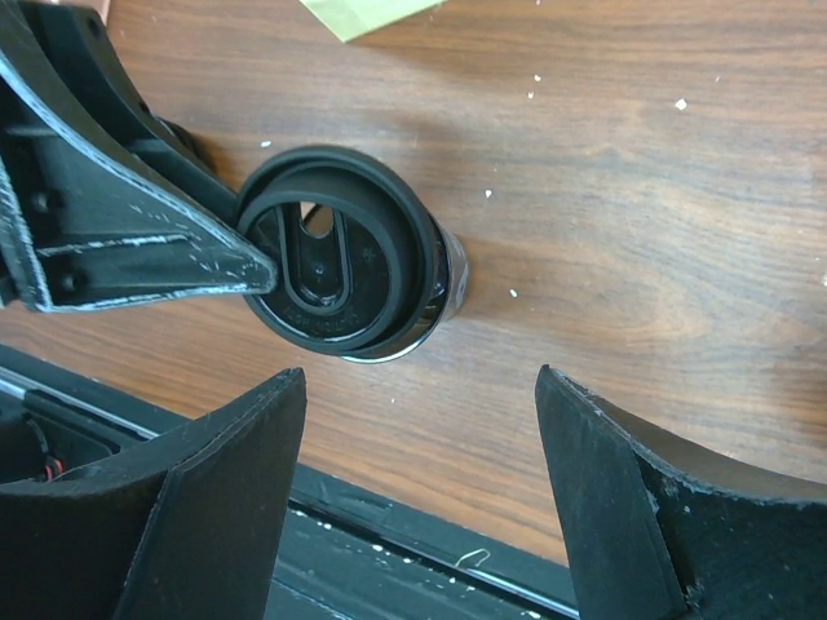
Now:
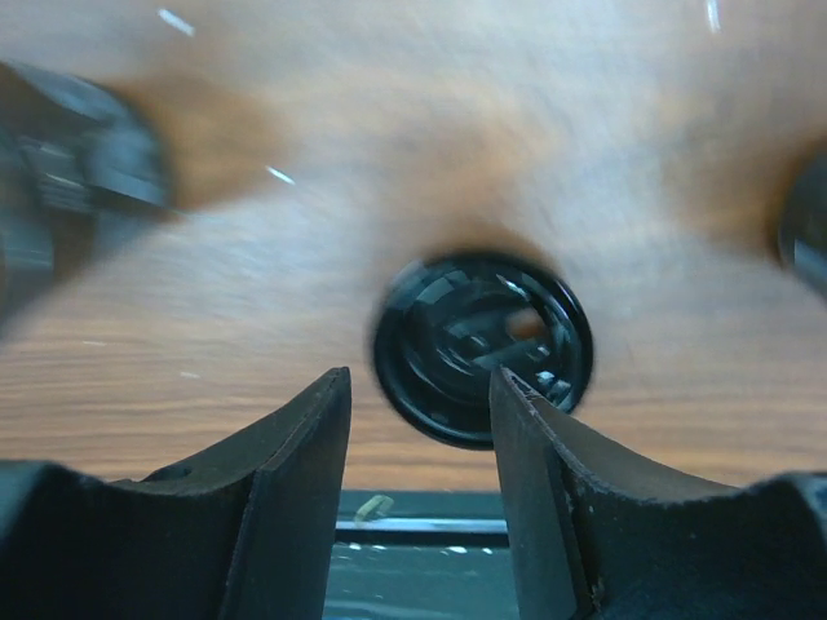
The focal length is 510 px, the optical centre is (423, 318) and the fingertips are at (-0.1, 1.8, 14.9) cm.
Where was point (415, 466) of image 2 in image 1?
[525, 527]
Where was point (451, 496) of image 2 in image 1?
[543, 565]
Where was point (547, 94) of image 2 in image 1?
[705, 298]
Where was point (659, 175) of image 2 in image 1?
[772, 373]
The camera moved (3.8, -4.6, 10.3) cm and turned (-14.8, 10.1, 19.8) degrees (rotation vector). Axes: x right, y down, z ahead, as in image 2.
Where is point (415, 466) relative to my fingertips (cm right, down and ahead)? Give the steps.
Match in image 1: (525, 527)
Lens distortion: small
Corrected for the turn = (525, 527) rotated by (14.8, -10.1, -19.8) degrees = (469, 356)
Parallax in y = 356 - 466 = -110 px
Pixels from centre = 356 - 318 = 38 px
Depth = (focal length × move down - pixels from centre × move ahead) / parallax = (510 × (-4.6) - 38 × 10.3) / (-110) = (-2346 - 391.4) / (-110) = -2737.4 / (-110) = 24.9 cm
Right of the camera = (x - centre x) × depth / focal length = (415 - 423) × 24.9 / 510 = -0.4 cm
Down from the camera = (y - centre y) × depth / focal length = (466 - 318) × 24.9 / 510 = 7.2 cm
From the fingertips = (right, down, depth) - fingertips = (-0.4, 7.2, 24.9) - (-0.1, 1.8, 14.9) = (-0.3, 5.4, 10.0) cm
Is that point where the fingertips would close? no
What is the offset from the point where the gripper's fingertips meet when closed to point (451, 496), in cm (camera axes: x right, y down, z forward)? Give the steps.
Match in image 1: (543, 565)
Lens distortion: small
Corrected for the turn = (543, 565) rotated by (14.8, -10.1, -19.8) degrees = (494, 381)
Parallax in y = 381 - 496 = -115 px
Pixels from centre = 381 - 318 = 63 px
Depth = (focal length × move down - pixels from centre × move ahead) / parallax = (510 × (-4.6) - 63 × 10.3) / (-115) = (-2346 - 648.9) / (-115) = -2994.9 / (-115) = 26.0 cm
Right of the camera = (x - centre x) × depth / focal length = (451 - 423) × 26.0 / 510 = 1.4 cm
Down from the camera = (y - centre y) × depth / focal length = (496 - 318) × 26.0 / 510 = 9.1 cm
From the fingertips = (right, down, depth) - fingertips = (1.4, 9.1, 26.0) - (-0.1, 1.8, 14.9) = (1.5, 7.3, 11.1) cm
Is that point where the fingertips would close? no
